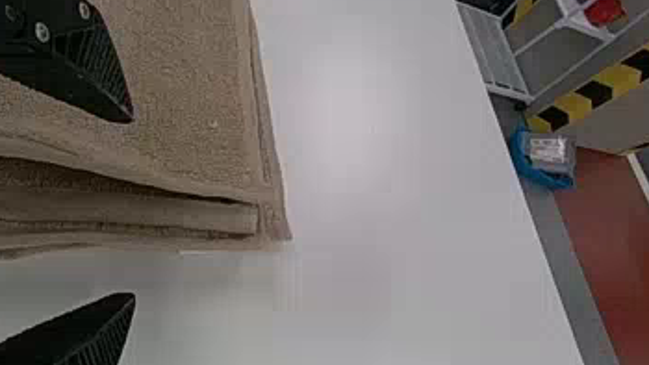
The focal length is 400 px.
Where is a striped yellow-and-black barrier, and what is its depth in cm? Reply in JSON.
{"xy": [627, 73], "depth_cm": 165.6}
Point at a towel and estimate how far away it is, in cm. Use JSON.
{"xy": [71, 182], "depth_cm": 20.1}
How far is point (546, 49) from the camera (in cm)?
192.9
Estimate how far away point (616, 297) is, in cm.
181.6
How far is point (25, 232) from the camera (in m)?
0.189
